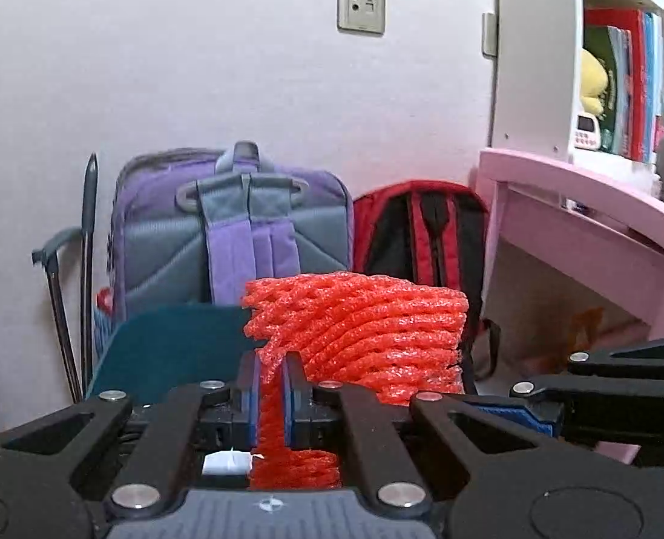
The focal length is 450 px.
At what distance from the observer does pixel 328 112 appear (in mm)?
686

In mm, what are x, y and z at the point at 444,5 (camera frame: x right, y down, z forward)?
(210, -450, 679)

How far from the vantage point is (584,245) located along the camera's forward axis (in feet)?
2.019

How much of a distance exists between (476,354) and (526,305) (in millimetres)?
276

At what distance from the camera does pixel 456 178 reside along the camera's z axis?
2.668 feet

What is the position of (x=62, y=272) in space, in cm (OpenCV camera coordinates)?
(-40.9, 0.7, 60.8)

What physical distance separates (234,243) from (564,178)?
481mm

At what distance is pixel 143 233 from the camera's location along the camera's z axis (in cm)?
45.9

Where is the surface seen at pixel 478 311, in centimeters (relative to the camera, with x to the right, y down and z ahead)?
(26.6, 7.5, 79.2)

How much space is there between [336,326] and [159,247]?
36.8 centimetres

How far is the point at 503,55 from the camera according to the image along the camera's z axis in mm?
724

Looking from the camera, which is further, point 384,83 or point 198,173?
point 384,83

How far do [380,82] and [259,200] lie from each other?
1.139ft

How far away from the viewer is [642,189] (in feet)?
2.372

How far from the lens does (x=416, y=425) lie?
0.089m

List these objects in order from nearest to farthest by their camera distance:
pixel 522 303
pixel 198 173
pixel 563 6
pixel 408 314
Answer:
1. pixel 408 314
2. pixel 198 173
3. pixel 563 6
4. pixel 522 303

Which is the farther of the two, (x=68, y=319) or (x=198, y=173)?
(x=68, y=319)

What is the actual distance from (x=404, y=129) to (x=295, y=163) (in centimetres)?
19.8

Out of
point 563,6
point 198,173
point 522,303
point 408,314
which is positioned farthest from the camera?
point 522,303

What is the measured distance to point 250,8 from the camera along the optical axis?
1.911ft

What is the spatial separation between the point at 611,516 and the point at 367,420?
0.051 m

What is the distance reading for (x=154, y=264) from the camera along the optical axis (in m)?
0.474
